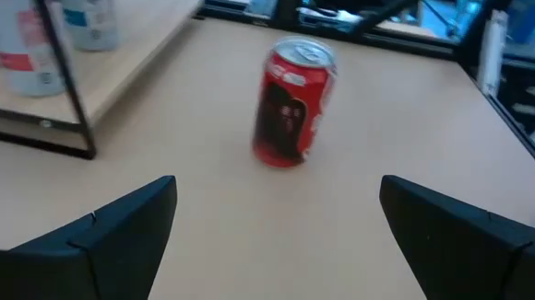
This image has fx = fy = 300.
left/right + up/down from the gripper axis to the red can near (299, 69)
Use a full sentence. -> The in-plane displacement from the gripper axis to the red can near (299, 69) amounts to 3.1cm right and 2.2cm up.
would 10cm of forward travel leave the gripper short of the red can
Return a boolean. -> True
